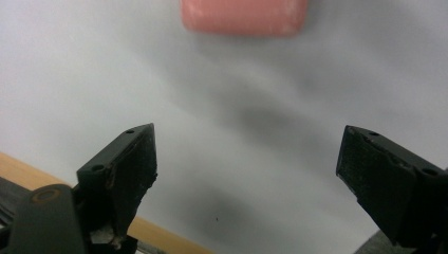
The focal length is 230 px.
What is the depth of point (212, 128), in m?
0.144
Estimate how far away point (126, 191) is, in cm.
7.1
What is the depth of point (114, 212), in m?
0.063
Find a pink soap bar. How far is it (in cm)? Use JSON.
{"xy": [267, 18], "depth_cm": 9.1}
